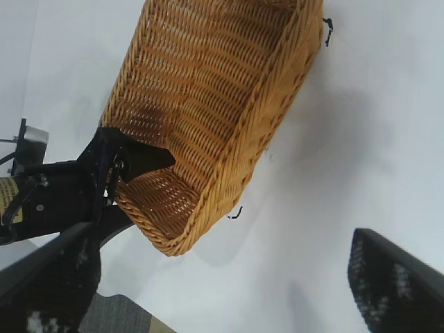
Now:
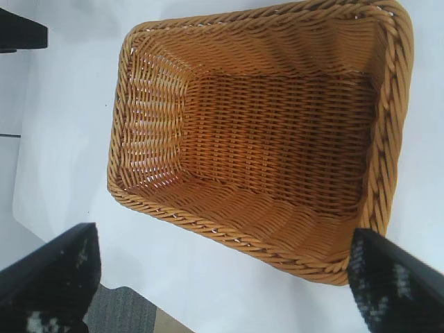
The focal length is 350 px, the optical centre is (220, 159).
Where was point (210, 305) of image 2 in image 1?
[205, 313]
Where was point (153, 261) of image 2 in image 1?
[148, 268]
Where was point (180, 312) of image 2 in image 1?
[175, 320]
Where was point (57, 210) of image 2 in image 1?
hidden
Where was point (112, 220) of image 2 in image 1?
hidden
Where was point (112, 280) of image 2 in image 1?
[106, 288]
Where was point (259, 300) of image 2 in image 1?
[254, 308]
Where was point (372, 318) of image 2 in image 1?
on the gripper
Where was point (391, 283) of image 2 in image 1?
on the gripper
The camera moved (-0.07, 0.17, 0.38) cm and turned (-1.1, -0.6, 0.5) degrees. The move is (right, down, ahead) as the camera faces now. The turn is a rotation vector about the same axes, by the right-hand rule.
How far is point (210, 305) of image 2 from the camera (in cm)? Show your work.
In image 1: (205, 313)
Lens distortion: small
Corrected for the turn = (205, 313) rotated by (1.1, 0.6, -0.5) degrees = (210, 305)
Parallax in x = 210 - 210 = 0 px, too small to triangulate
Depth: about 40.8 cm
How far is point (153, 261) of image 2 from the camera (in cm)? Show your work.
In image 1: (148, 268)
Lens distortion: small
Corrected for the turn = (148, 268) rotated by (1.1, 0.6, -0.5) degrees = (153, 261)
Parallax in x = 153 - 153 = 0 px, too small to triangulate
Depth: about 46.9 cm
